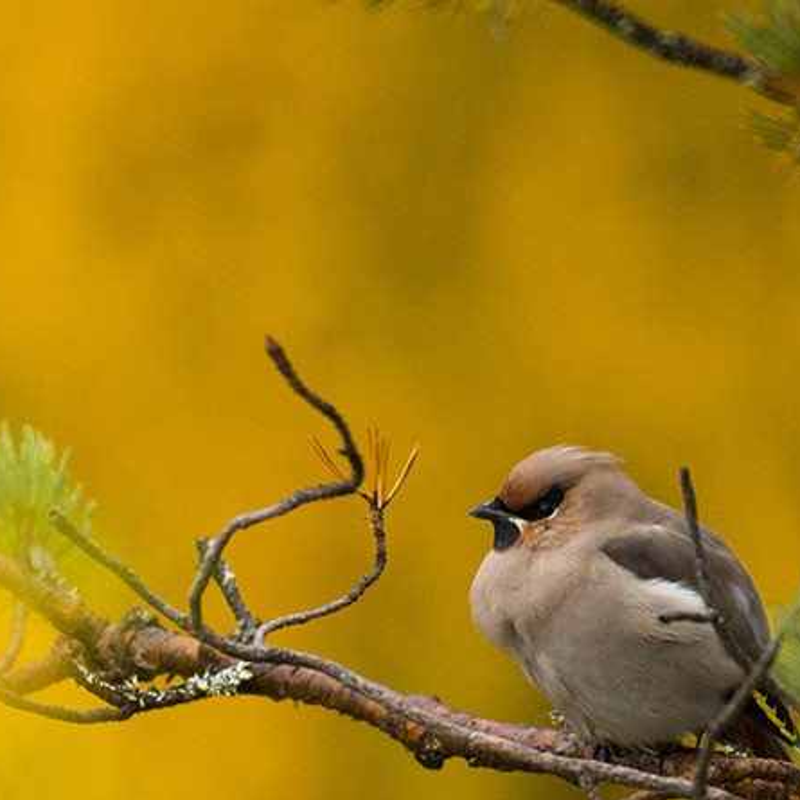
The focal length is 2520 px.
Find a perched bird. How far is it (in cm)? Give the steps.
Location: (622, 608)
Opposite edges: (497, 493), (788, 755)
Apparent size = sqrt((788 - 497)^2 + (755 - 493)^2) = 392 px
True size: about 14.5 cm
Depth = focal length * true size / apparent size = 2520 * 14.5 / 392 = 93.2 cm
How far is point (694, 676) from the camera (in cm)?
92.0
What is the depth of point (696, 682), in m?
0.922
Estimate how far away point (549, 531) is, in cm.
96.0
